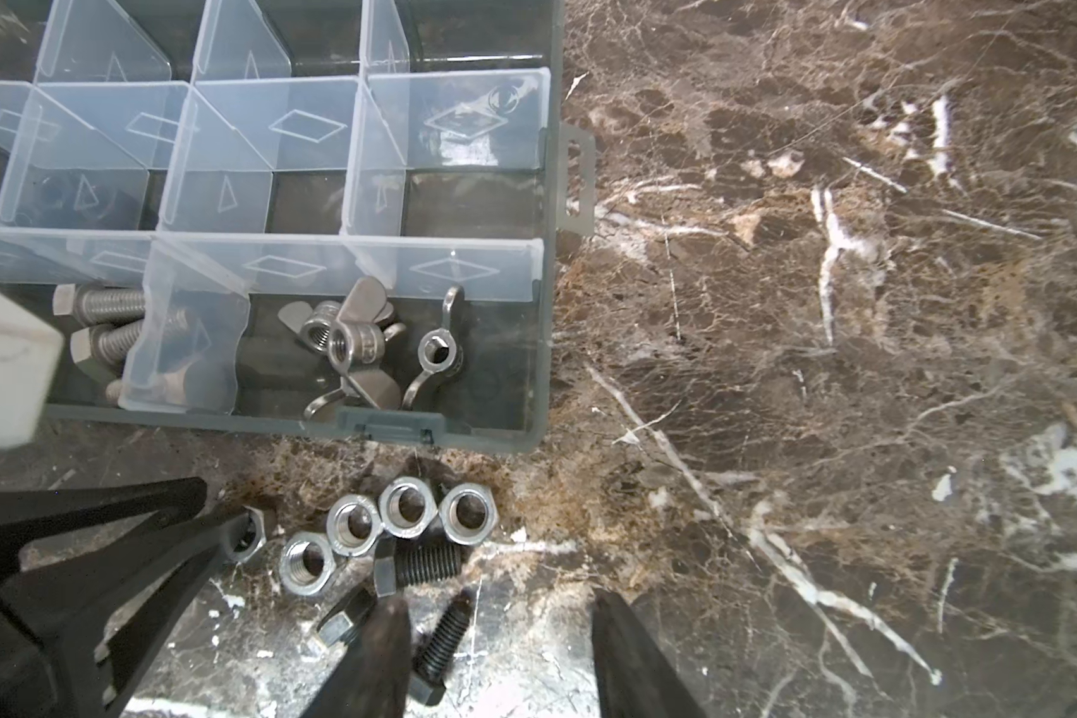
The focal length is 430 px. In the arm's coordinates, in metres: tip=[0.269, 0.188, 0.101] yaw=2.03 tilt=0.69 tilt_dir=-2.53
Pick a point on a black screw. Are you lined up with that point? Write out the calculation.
Black screw: pixel (445, 639)
Where the gripper would land if lowered vertically: (526, 547)
Error right in the picture ~ -0.032 m
Error up in the picture ~ -0.031 m
Picture right, in the arm's axes = (cos(yaw), sin(yaw)) = (cos(2.03), sin(2.03)) = (-0.443, 0.896)
Picture up, in the arm's axes = (-sin(yaw), cos(yaw)) = (-0.896, -0.443)
Move = error right * picture right + error up * picture up = -0.032 * (-0.443, 0.896) + (-0.031) * (-0.896, -0.443) = (0.042, -0.015) m
Goal = tip + move = (0.269, 0.188) + (0.042, -0.015) = (0.311, 0.173) m
Length of the move = sqrt(0.042**2 + (-0.015)**2) = 0.045 m
Lined up (within 0.02 m)? 0.045 >= 0.02, so no
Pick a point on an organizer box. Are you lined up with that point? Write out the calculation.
Organizer box: pixel (542, 340)
Where the gripper would land if lowered vertically: (526, 547)
Error right in the picture ~ 0.010 m
Error up in the picture ~ 0.072 m
Picture right, in the arm's axes = (cos(yaw), sin(yaw)) = (cos(2.03), sin(2.03)) = (-0.443, 0.896)
Picture up, in the arm's axes = (-sin(yaw), cos(yaw)) = (-0.896, -0.443)
Move = error right * picture right + error up * picture up = 0.010 * (-0.443, 0.896) + 0.072 * (-0.896, -0.443) = (-0.069, -0.023) m
Goal = tip + move = (0.269, 0.188) + (-0.069, -0.023) = (0.200, 0.165) m
Length of the move = sqrt((-0.069)**2 + (-0.023)**2) = 0.073 m
Lined up (within 0.02 m)? 0.073 >= 0.02, so no
